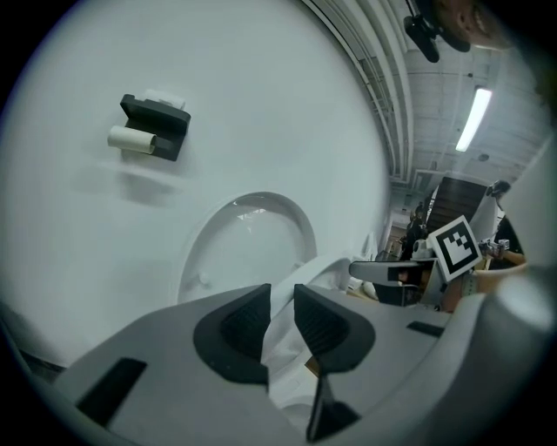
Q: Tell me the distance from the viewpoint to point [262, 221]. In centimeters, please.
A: 26.8 cm
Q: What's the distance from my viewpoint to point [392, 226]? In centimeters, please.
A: 361.5 cm
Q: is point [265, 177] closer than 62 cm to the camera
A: Yes
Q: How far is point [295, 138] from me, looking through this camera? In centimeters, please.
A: 50.8 cm
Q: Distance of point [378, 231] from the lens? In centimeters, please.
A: 256.4 cm
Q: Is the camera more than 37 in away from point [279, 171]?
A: No
